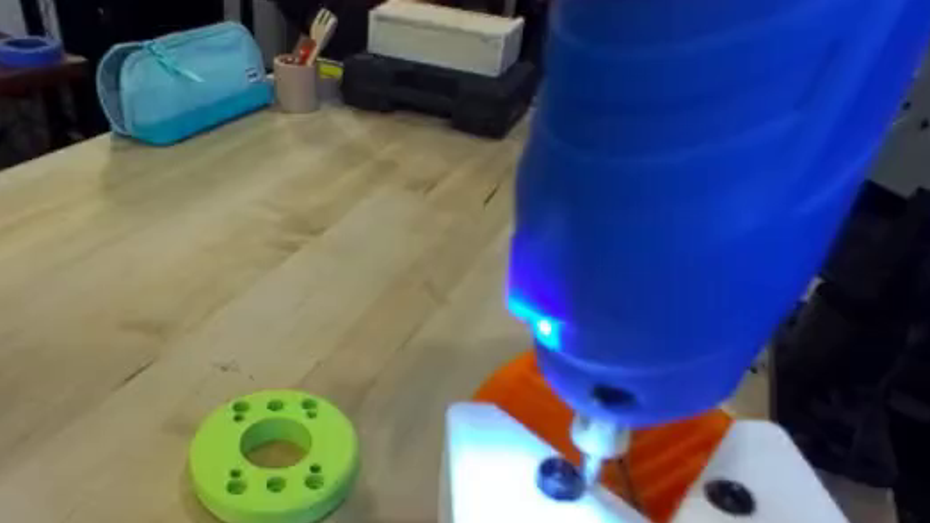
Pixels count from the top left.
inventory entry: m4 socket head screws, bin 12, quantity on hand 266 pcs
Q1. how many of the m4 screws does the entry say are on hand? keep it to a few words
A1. 266 pcs

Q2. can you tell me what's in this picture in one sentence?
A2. a blue device with a small glowing light is held over white and orange parts, with a lime green ring with holes on the table and a pouch, a cup and some boxes further back.

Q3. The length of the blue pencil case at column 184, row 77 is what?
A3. 20.0 cm

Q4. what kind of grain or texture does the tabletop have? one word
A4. wood

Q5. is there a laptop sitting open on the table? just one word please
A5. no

